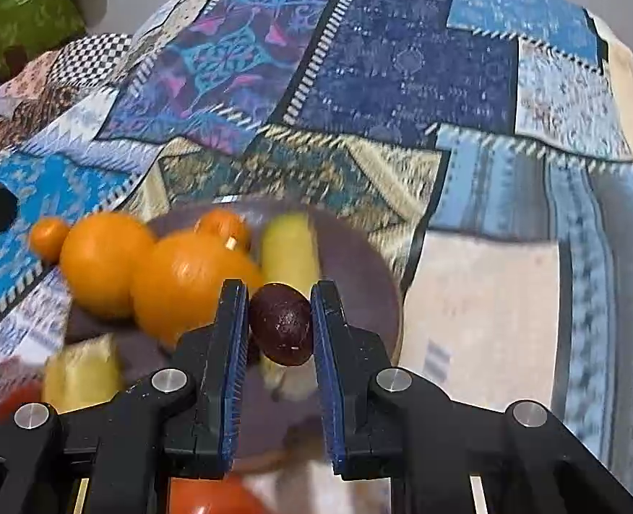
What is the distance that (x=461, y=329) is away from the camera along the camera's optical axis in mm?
232

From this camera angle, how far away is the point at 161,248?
21.2 centimetres

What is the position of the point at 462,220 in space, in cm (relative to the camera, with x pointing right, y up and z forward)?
(9.7, 2.2, 28.8)

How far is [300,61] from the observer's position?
430 millimetres

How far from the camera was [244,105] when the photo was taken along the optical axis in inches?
15.84

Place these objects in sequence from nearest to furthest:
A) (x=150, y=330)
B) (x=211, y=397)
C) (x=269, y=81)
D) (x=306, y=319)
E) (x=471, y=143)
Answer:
(x=211, y=397)
(x=306, y=319)
(x=150, y=330)
(x=471, y=143)
(x=269, y=81)

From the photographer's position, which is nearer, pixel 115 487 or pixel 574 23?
pixel 115 487

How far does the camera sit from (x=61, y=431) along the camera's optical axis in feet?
0.21

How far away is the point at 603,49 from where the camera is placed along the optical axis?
0.41 metres

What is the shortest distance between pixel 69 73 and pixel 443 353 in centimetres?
92.9

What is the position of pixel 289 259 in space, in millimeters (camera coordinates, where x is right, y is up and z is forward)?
(-15, -1, 248)

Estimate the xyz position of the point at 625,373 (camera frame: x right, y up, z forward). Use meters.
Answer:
(0.156, -0.065, 0.182)

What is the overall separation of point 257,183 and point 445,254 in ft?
0.53

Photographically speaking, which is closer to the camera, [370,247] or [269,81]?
[370,247]

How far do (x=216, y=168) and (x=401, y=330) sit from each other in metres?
0.21

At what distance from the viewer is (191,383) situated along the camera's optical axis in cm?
8.2

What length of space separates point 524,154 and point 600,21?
1.140 ft

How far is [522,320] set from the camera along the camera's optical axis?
22.0 centimetres

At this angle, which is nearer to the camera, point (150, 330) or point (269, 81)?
point (150, 330)

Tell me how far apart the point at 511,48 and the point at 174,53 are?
0.38m

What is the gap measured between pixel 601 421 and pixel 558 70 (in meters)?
0.36

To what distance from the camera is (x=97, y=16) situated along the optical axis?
1390mm

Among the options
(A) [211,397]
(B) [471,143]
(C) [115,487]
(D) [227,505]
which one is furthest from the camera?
(B) [471,143]
